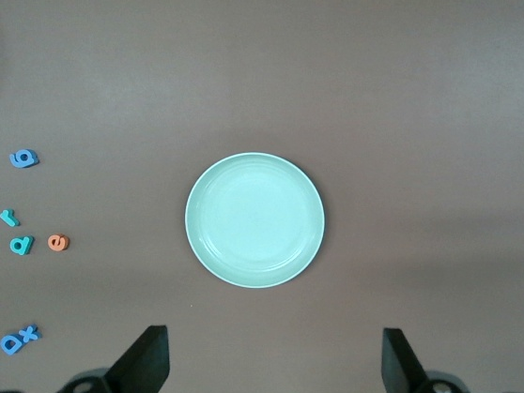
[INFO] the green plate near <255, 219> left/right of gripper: left
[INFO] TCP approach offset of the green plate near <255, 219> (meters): 0.373
